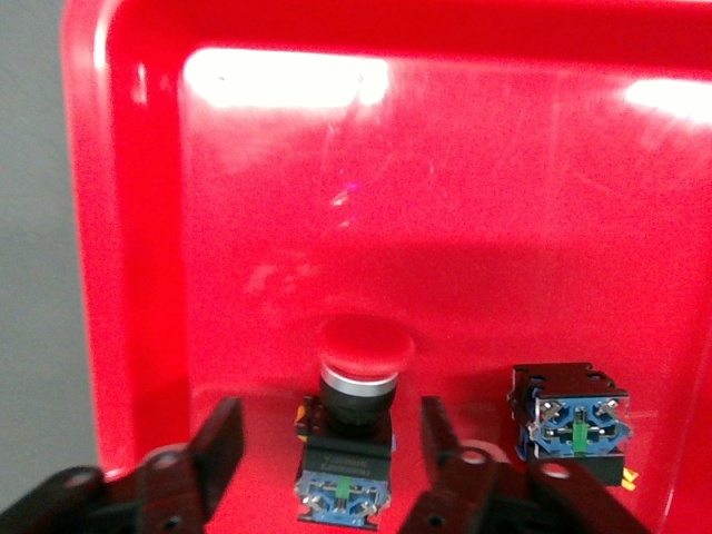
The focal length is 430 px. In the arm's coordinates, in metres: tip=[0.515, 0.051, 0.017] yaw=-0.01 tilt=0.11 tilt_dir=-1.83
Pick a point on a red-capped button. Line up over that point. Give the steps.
Red-capped button: pixel (354, 423)
Going straight down, the gripper lands at: (332, 434)
Offset right in the picture ~ 0.008 m
Offset up in the picture ~ 0.006 m
Picture right, in the arm's axes = (cos(yaw), sin(yaw)) = (cos(-0.01), sin(-0.01)) = (1.000, -0.010)
Picture up, in the arm's axes = (-sin(yaw), cos(yaw)) = (0.010, 1.000)
Move = offset right * picture right + offset up * picture up = 0.008 * (1.000, -0.010) + 0.006 * (0.010, 1.000) = (0.008, 0.006) m
Target = tip + move = (0.515, 0.051) + (0.008, 0.006) = (0.523, 0.057) m
Distance to move = sqrt(0.008**2 + 0.006**2) = 0.010 m
Already lined up (within 0.02 m)? 0.010 < 0.02, so yes
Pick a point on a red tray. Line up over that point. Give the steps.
Red tray: pixel (122, 223)
Going straight down, the gripper lands at: (332, 434)
Offset right in the picture ~ -0.070 m
Offset up in the picture ~ 0.082 m
Picture right, in the arm's axes = (cos(yaw), sin(yaw)) = (cos(-0.01), sin(-0.01)) = (1.000, -0.010)
Picture up, in the arm's axes = (-sin(yaw), cos(yaw)) = (0.010, 1.000)
Move = offset right * picture right + offset up * picture up = -0.070 * (1.000, -0.010) + 0.082 * (0.010, 1.000) = (-0.069, 0.083) m
Target = tip + move = (0.515, 0.051) + (-0.069, 0.083) = (0.446, 0.134) m
Distance to move = sqrt((-0.069)**2 + 0.083**2) = 0.108 m
Already lined up (within 0.02 m)? 0.108 >= 0.02, so no
